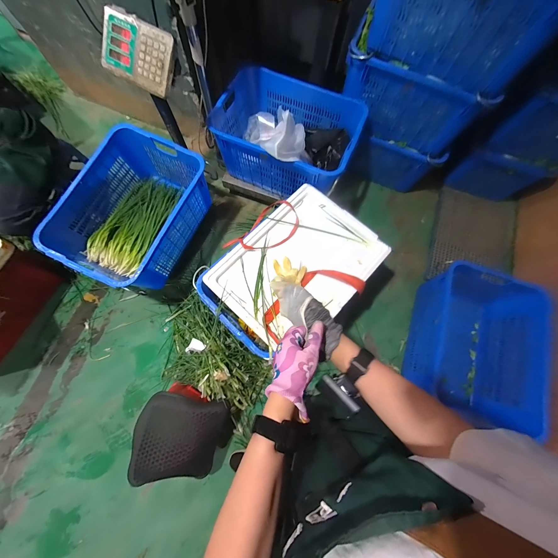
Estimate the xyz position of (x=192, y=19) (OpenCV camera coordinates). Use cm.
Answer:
(-29.9, -89.0, 82.4)

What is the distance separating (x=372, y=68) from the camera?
3.160 ft

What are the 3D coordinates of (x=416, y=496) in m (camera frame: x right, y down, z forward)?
(0.113, 0.178, 0.196)

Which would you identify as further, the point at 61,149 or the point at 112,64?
the point at 61,149

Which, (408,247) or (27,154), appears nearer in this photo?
(27,154)

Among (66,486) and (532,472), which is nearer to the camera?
(532,472)

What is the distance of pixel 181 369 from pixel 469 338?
1.378 m

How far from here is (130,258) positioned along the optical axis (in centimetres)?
104.6

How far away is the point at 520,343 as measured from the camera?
3.385 ft

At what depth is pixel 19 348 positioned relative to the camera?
1.126m

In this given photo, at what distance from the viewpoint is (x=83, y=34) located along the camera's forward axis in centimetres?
112.6

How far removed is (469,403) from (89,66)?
2533mm

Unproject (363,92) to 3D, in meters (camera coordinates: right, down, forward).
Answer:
(0.369, -0.813, 1.045)

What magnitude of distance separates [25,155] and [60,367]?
0.906 m

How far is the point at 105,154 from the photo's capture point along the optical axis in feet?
3.289

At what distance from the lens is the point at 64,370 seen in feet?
3.598

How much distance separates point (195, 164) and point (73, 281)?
2.834 feet

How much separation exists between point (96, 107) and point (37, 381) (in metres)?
1.533

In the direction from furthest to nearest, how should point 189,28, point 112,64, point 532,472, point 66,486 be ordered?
1. point 66,486
2. point 189,28
3. point 112,64
4. point 532,472

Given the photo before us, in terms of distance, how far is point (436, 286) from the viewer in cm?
110.3

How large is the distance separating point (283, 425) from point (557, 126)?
1.560 m

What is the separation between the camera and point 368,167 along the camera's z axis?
1.351 metres

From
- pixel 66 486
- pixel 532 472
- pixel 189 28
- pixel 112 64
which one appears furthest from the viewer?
pixel 66 486
